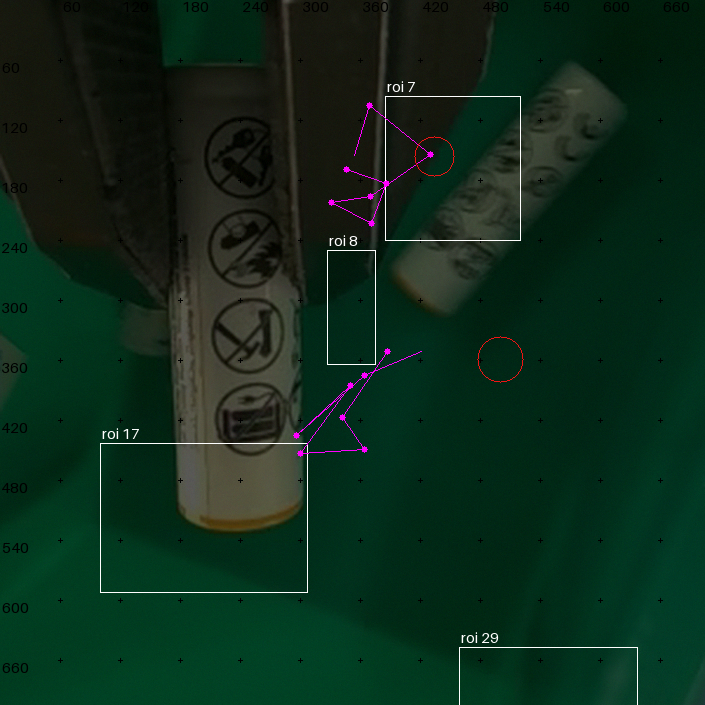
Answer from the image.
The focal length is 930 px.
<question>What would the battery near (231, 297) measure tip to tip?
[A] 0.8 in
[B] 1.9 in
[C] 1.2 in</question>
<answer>B</answer>
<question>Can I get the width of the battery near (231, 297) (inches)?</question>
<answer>0.5 in.</answer>
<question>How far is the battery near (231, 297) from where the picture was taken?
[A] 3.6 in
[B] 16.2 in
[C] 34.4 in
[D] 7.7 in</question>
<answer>A</answer>
